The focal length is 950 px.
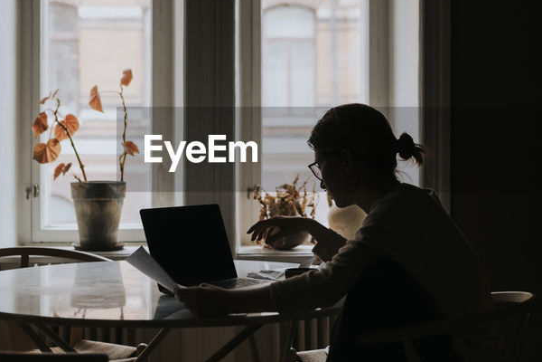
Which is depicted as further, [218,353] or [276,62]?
[276,62]

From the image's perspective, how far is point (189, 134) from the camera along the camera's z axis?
12.6 ft

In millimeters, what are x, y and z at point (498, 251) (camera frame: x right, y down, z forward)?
(939, 288, 3902)

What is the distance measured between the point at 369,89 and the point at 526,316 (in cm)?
218

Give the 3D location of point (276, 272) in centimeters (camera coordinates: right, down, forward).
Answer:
(2, 27, 280)

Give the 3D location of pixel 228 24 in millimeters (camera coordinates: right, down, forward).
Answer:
(-171, -637, 3846)

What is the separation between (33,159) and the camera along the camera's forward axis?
13.6ft

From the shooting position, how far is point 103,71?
4.26m

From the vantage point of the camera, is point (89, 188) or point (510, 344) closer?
point (510, 344)

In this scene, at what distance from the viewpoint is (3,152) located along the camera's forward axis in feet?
12.9

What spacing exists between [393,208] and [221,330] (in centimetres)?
192

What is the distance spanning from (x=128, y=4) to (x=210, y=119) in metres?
0.78

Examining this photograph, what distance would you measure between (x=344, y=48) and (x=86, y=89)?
1.19 m

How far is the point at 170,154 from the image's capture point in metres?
4.14

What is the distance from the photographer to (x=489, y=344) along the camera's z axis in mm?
2121

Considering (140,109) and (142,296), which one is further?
(140,109)

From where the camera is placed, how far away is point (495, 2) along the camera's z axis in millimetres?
3854

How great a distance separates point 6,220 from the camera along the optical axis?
4014mm

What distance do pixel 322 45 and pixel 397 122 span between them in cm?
50

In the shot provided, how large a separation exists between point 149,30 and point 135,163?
602 millimetres

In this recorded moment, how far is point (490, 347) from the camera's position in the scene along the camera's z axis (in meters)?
2.12
